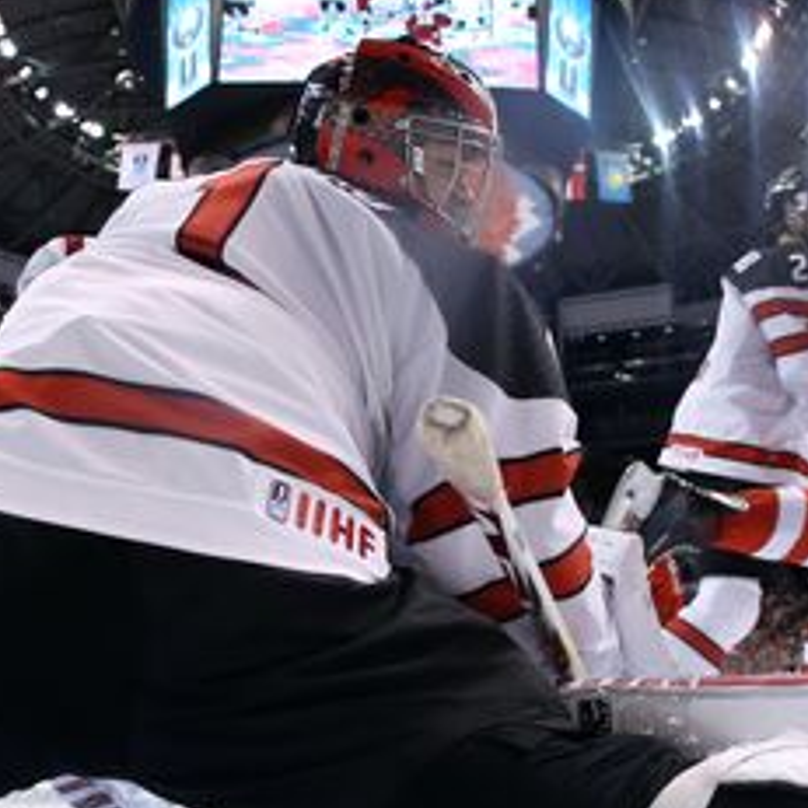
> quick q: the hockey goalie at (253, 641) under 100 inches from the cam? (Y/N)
Y.
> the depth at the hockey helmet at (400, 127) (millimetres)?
2130 millimetres.
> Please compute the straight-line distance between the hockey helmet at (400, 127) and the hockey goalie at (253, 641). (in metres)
0.74 metres.
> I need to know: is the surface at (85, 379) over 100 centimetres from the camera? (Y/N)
Y.
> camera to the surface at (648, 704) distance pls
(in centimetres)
193 centimetres.
